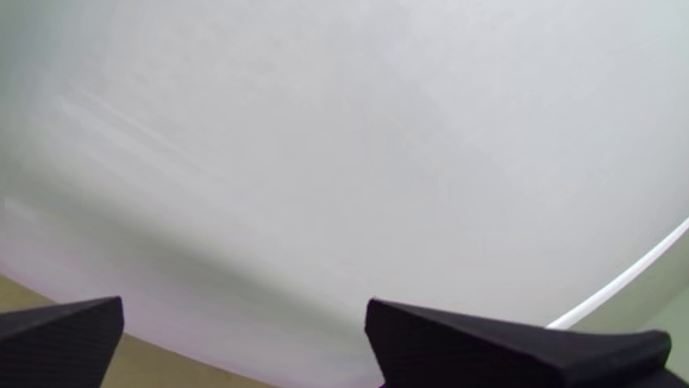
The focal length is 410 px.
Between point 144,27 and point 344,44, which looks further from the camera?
point 344,44

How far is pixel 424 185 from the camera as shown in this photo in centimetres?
54.5

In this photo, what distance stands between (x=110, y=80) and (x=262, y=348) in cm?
57.2

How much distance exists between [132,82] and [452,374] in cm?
38.4

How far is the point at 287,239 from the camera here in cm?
55.1

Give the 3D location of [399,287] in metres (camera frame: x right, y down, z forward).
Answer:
(0.099, 0.159, 0.697)

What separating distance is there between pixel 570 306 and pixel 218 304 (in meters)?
0.95

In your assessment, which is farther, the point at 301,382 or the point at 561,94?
the point at 301,382

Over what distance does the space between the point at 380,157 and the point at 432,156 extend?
7.2 cm

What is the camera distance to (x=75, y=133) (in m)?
0.36

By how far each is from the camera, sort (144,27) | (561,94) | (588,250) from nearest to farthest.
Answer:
(144,27), (561,94), (588,250)

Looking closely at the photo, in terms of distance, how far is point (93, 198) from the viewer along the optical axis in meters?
0.42

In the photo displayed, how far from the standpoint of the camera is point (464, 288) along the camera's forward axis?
760 millimetres

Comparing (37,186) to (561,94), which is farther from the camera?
(561,94)

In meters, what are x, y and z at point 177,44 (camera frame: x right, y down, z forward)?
(-0.148, -0.141, 0.341)

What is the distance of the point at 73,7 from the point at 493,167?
538 millimetres

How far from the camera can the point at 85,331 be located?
0.239 ft

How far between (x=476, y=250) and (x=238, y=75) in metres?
0.49

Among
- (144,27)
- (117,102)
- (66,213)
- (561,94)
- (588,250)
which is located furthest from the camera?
(588,250)

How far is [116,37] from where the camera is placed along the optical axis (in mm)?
315

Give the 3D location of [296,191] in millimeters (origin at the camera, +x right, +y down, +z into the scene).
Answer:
(-58, -4, 499)

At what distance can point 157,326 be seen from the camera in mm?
622

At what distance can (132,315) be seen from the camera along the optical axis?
58.9 cm
